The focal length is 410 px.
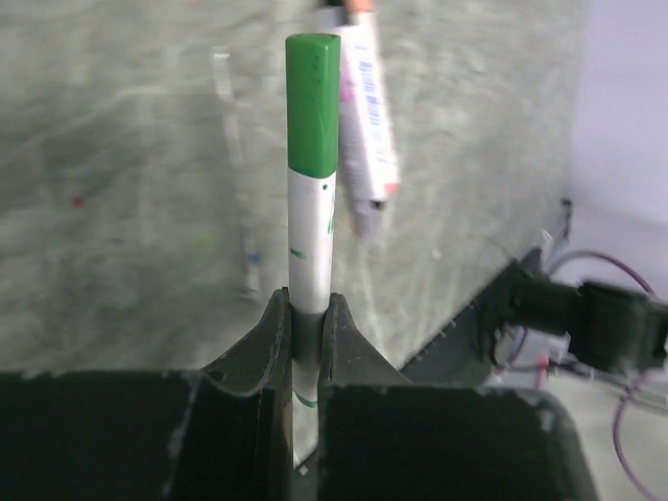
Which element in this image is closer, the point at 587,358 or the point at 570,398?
the point at 587,358

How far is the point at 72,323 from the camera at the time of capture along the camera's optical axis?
127mm

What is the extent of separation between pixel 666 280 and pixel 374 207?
2.111 feet

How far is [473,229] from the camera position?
368 millimetres

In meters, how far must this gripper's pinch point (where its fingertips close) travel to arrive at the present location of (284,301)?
0.023

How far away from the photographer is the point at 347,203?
0.724 ft

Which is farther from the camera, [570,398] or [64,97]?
[570,398]

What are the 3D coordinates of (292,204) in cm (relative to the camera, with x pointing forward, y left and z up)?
(10.4, 1.0, 1.2)

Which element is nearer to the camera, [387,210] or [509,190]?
[387,210]

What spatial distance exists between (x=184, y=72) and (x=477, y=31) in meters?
0.251

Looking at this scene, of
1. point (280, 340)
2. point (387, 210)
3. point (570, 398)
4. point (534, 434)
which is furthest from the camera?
point (570, 398)

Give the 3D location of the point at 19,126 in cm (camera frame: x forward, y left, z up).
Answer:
(10.8, 8.4, 3.4)

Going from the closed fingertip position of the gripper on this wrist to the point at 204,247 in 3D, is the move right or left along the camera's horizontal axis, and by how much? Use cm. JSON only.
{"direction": "left", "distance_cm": 4.4}

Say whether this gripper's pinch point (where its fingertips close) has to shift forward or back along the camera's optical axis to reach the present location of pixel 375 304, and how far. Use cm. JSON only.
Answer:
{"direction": "forward", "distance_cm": 11.3}

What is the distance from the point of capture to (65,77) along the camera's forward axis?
11.4cm

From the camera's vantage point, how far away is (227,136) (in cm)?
15.7

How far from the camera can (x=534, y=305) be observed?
0.446 m

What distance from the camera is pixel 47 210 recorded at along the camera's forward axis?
0.116 metres

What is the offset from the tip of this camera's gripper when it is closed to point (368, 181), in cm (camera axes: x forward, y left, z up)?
(6.6, -2.5, 5.6)

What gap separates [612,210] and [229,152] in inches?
27.01

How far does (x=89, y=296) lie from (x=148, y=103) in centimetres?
6.5

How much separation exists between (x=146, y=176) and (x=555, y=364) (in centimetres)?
80.2

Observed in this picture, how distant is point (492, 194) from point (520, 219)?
10.9 centimetres

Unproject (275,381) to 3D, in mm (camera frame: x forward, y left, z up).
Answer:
(71, 10, -22)

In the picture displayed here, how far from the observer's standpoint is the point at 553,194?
578 mm

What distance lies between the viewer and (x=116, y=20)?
121 millimetres

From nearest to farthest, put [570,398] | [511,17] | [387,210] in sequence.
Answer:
[387,210], [511,17], [570,398]
